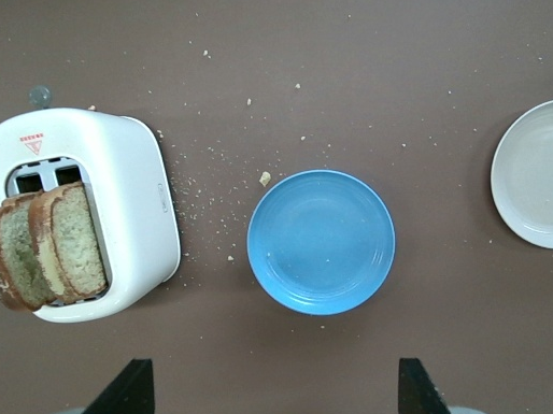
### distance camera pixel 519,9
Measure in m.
Maybe 0.524 metres.

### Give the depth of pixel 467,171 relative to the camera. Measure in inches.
Maybe 21.8 inches.

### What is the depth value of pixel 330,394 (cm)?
It's 60.6 centimetres away.

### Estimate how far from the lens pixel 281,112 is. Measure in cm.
Depth: 56.5 centimetres.

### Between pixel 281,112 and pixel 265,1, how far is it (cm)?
14.5 centimetres or so.

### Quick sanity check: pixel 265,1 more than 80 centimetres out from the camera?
no

